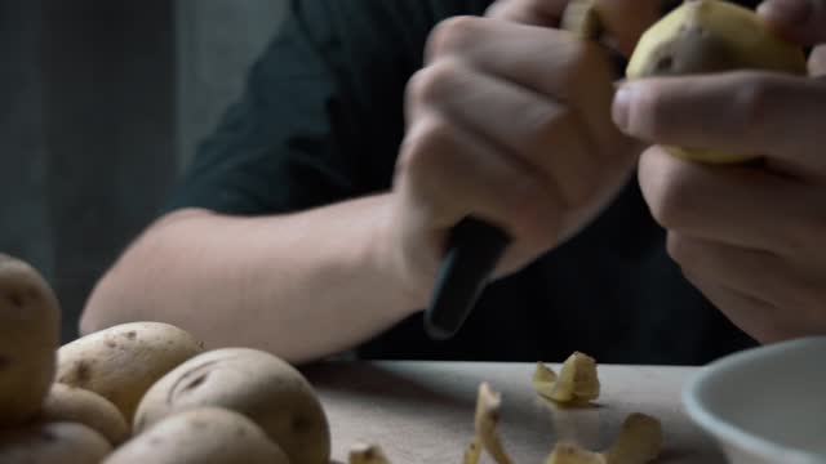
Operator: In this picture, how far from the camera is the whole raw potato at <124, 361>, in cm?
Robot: 95.9cm.
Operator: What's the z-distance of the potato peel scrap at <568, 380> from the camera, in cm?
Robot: 115.4cm.
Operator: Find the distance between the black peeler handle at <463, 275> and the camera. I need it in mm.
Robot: 1046mm.
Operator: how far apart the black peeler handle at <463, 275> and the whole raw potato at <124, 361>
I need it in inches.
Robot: 7.4in.
